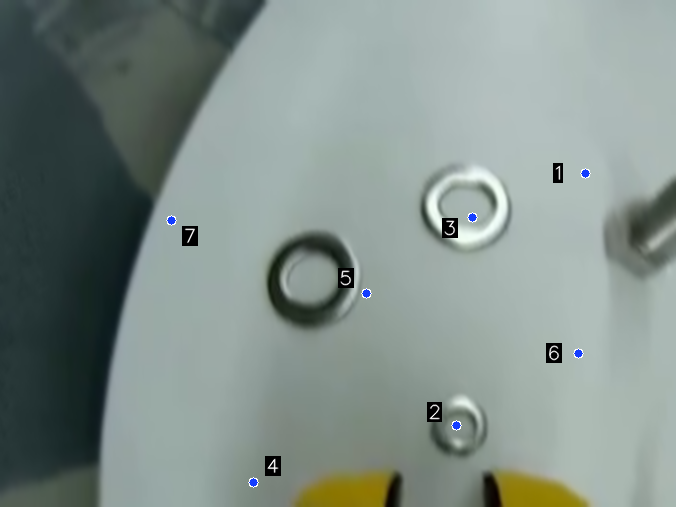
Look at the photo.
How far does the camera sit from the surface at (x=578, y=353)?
12.3 centimeters

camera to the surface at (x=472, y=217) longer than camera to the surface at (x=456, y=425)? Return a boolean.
true

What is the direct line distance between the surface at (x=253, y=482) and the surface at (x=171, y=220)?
11.8 centimeters

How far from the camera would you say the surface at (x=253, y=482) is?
12.9 centimeters

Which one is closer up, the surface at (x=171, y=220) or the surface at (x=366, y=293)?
the surface at (x=366, y=293)

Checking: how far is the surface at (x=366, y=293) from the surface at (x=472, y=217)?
5.1 centimeters

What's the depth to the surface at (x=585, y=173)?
15.0 centimeters

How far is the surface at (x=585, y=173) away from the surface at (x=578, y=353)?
8.0 centimeters

